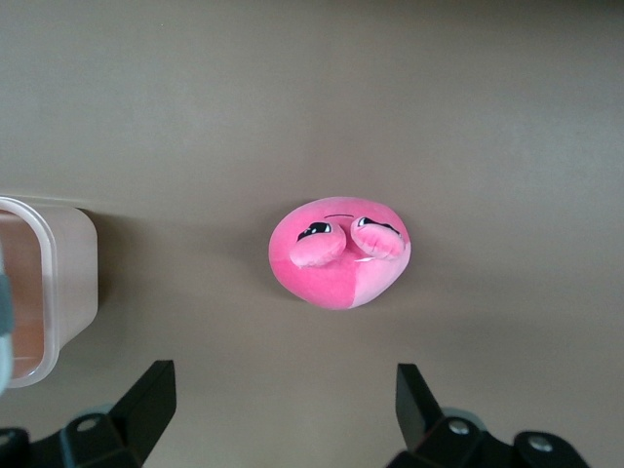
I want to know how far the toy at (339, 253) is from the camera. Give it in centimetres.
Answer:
~39.0 cm.
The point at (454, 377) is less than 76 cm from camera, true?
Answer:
Yep.
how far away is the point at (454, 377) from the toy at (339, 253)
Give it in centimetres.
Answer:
~35.8 cm.
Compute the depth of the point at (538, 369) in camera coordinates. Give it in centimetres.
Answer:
~59.7 cm.
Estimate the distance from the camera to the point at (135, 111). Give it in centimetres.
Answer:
~54.7 cm.
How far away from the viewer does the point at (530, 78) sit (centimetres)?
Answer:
~52.9 cm.
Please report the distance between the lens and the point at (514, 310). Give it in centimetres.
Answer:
~58.3 cm.
